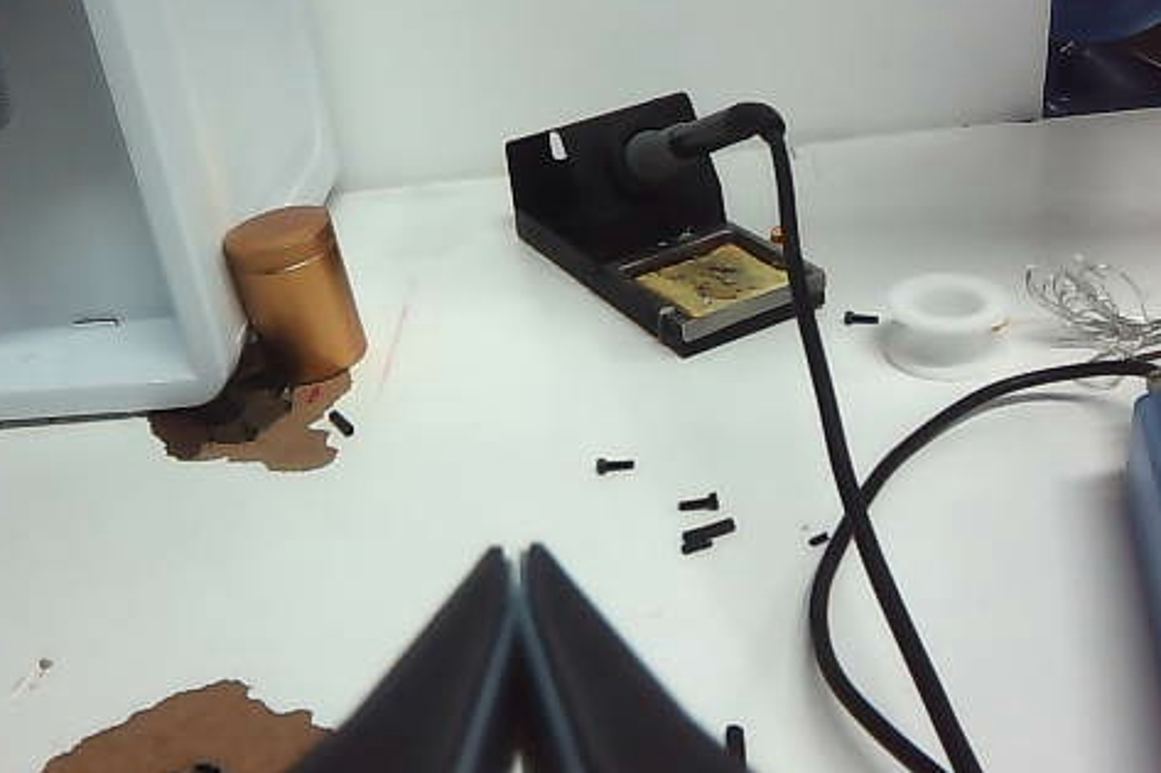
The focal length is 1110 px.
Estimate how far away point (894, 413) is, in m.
0.418
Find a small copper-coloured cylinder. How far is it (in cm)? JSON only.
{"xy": [298, 293], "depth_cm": 47.1}
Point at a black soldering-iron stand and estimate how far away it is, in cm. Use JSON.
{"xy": [666, 222], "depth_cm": 53.5}
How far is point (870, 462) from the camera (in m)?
0.398
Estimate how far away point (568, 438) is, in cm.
42.5
